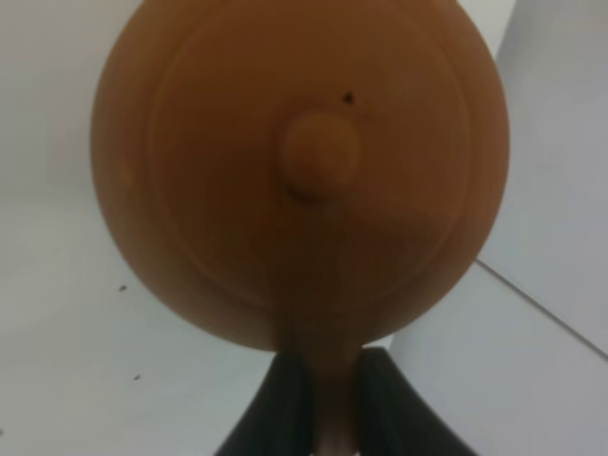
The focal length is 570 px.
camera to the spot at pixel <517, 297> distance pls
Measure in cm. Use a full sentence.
In camera coordinates, the spot at pixel <517, 297> has a depth of 36.3 centimeters.
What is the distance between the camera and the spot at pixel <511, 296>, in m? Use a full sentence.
The spot at pixel <511, 296> lies at roughly 0.366 meters from the camera.
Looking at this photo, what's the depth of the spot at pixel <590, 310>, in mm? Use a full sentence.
Along the camera's viewing axis, the spot at pixel <590, 310> is 336 millimeters out.
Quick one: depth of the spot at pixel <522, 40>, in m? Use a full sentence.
The spot at pixel <522, 40> has a depth from the camera of 0.315 meters.
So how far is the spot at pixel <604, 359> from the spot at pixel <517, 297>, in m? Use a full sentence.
The actual distance between the spot at pixel <604, 359> and the spot at pixel <517, 297> is close to 0.060 meters.
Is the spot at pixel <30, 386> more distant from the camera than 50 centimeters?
no
